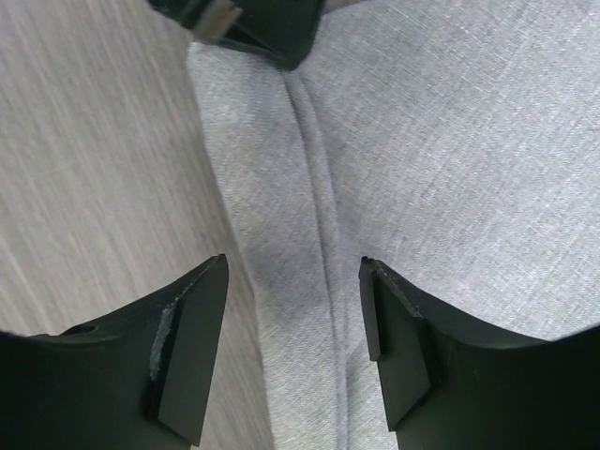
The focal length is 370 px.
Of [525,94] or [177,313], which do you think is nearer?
[177,313]

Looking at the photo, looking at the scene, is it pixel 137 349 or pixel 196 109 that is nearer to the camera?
pixel 137 349

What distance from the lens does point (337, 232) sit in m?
0.184

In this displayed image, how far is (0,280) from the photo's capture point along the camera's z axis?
0.554 ft

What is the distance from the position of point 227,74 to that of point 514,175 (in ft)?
0.504

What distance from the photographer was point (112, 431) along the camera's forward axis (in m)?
0.067

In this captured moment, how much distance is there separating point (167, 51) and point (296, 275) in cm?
11.6

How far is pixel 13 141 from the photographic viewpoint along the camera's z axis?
156 mm

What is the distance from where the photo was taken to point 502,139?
0.187 m

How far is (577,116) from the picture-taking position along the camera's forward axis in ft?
0.624

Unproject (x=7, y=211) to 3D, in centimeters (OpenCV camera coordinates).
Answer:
(-13.1, -0.6, 16.2)

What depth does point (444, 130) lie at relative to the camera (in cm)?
18.2

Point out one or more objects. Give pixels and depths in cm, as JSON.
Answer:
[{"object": "napkin", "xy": [450, 141], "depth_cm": 18.4}]

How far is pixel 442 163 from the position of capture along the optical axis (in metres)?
0.186

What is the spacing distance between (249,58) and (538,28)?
5.57 inches

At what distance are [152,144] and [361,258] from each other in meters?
0.115

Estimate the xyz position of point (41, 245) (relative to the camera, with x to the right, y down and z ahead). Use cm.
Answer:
(-12.0, 0.9, 16.8)

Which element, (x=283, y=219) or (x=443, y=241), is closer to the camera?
(x=283, y=219)
